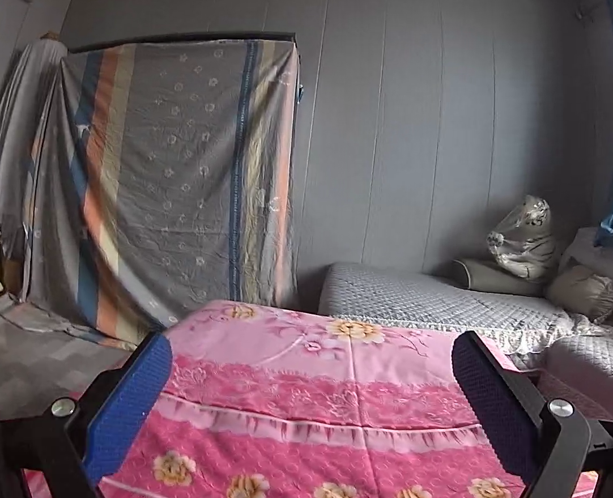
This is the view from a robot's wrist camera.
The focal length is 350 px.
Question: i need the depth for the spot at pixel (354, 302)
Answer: 138.6cm

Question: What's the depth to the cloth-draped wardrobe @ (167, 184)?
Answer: 161.6cm

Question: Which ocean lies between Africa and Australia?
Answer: The Indian Ocean

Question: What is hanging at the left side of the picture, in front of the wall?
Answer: It is a grey patterned cloth with blue, orange and cream stripes.

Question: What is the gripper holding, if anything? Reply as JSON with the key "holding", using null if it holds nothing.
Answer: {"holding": null}

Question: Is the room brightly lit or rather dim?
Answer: Rather dim

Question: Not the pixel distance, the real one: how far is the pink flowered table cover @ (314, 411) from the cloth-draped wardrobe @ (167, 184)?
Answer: 145.8cm

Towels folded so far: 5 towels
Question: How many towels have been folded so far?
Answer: 5 towels

